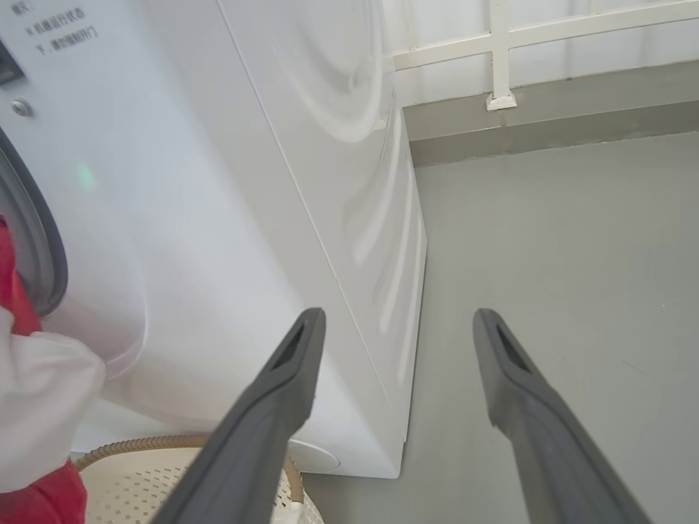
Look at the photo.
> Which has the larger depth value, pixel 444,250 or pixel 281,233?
pixel 444,250
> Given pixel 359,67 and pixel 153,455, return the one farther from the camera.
pixel 153,455
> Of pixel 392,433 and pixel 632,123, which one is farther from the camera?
pixel 632,123
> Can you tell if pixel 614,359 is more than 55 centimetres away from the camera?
no
